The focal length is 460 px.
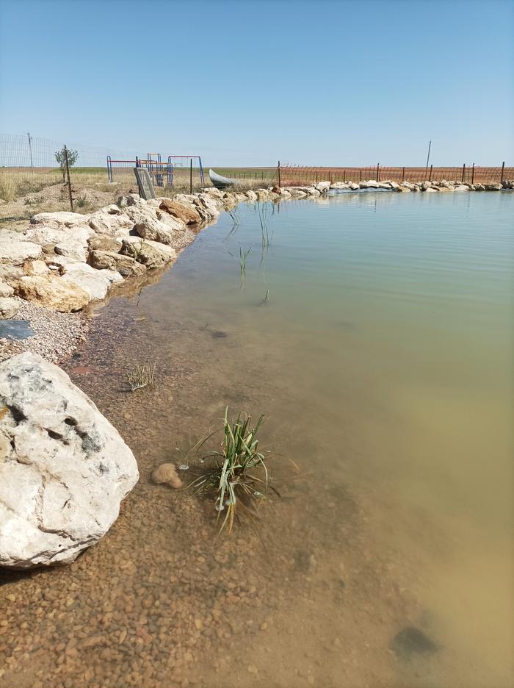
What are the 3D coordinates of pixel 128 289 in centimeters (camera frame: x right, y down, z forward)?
(-206, -87, 732)

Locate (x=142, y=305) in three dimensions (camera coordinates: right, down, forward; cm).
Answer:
(-162, -54, 642)

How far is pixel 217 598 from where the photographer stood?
2.06 meters

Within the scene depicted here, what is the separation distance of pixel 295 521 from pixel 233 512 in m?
0.35

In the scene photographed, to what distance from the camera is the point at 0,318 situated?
4980 mm

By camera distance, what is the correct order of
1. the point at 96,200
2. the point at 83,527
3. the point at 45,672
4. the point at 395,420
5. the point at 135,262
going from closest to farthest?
the point at 45,672 → the point at 83,527 → the point at 395,420 → the point at 135,262 → the point at 96,200

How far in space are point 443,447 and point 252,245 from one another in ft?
27.0

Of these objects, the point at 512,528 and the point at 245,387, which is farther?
the point at 245,387

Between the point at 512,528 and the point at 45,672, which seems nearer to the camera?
the point at 45,672

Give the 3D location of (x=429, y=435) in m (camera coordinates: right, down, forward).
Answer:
(1.22, 0.64, 3.21)

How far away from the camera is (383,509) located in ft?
8.39

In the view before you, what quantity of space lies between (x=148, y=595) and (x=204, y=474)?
2.80ft

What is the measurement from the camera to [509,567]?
2191 millimetres

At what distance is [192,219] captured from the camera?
1398 cm

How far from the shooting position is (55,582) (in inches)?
83.0

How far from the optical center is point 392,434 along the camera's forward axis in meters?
3.23

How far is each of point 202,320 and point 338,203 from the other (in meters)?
17.3

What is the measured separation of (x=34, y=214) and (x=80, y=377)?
9.43m

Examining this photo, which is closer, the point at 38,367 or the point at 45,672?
the point at 45,672

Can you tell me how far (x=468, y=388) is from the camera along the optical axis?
3818mm

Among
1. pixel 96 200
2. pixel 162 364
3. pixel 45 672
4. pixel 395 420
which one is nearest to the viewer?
pixel 45 672

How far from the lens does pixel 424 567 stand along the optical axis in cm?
220

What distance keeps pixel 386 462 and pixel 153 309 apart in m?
4.13
